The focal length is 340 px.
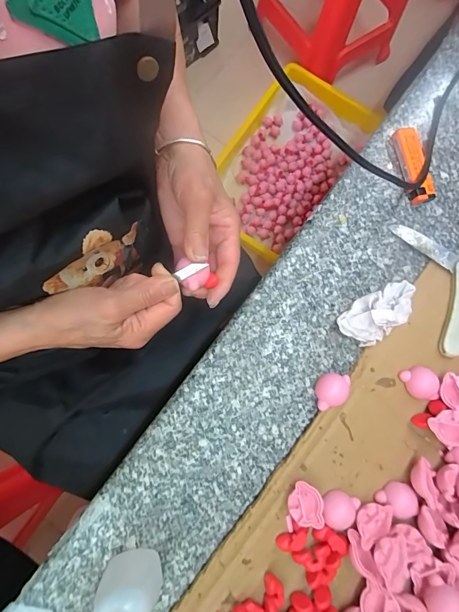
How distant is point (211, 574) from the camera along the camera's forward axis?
27.7cm

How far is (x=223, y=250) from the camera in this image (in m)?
0.310

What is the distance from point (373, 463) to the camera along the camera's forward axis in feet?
0.992

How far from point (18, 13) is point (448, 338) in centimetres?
38.5

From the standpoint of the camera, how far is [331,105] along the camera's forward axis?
1183 millimetres

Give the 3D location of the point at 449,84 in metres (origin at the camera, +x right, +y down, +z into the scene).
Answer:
(0.248, -0.249, 0.386)

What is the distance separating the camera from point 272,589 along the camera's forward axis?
268 millimetres

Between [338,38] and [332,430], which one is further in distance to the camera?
[338,38]

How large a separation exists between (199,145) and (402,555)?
1.249 feet

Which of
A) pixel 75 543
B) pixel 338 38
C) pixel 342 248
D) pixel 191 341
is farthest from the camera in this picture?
pixel 338 38

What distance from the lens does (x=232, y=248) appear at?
309mm

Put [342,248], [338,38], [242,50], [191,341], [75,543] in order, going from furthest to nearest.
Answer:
[242,50], [338,38], [191,341], [342,248], [75,543]

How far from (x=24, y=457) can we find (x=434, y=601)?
42.5 centimetres

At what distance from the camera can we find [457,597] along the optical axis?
263 millimetres

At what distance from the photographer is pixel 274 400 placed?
1.029 feet

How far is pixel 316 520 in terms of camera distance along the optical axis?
279 mm

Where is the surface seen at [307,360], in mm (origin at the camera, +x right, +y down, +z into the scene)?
(74, 51, 322)

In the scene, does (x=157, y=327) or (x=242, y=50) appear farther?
(x=242, y=50)

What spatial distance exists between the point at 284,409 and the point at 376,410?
0.274 feet

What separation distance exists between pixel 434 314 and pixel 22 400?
16.97 inches

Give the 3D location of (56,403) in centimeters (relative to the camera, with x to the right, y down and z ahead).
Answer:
(-18.6, 10.5, 36.7)

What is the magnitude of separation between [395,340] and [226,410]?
0.174m

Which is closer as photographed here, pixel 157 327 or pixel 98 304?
pixel 98 304
